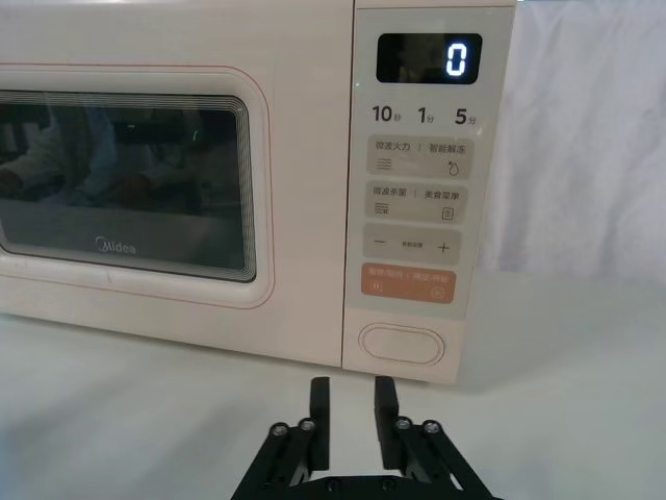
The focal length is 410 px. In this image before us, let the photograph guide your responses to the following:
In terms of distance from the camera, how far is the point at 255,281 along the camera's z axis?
0.29m

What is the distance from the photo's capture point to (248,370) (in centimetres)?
31.3

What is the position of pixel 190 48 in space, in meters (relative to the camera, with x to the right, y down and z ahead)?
(-0.082, -0.118, 0.236)

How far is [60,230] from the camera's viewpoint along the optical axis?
316mm

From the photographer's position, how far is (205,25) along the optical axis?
22.9 cm

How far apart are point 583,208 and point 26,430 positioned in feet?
1.99

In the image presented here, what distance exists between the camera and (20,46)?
257mm

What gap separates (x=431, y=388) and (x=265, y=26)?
0.858 feet

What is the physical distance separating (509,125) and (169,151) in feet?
1.36

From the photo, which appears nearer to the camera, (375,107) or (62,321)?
(375,107)

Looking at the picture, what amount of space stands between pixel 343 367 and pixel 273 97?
18.7 cm

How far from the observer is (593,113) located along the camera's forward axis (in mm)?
482

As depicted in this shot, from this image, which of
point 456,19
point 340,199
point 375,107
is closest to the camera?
point 456,19

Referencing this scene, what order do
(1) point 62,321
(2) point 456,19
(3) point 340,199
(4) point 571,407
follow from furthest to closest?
(1) point 62,321 > (4) point 571,407 > (3) point 340,199 > (2) point 456,19

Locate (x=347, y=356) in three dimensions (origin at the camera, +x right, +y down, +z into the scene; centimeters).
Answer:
(1.1, 7.4, 29.1)

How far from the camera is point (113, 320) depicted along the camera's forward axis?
33.1cm

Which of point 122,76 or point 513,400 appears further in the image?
point 513,400

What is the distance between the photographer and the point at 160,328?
0.32 meters

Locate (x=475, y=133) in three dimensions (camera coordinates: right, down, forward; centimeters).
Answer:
(7.6, -6.3, 21.9)

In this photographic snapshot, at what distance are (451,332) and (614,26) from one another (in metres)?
0.42

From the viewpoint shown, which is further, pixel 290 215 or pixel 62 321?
pixel 62 321

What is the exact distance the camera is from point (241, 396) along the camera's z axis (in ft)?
0.95
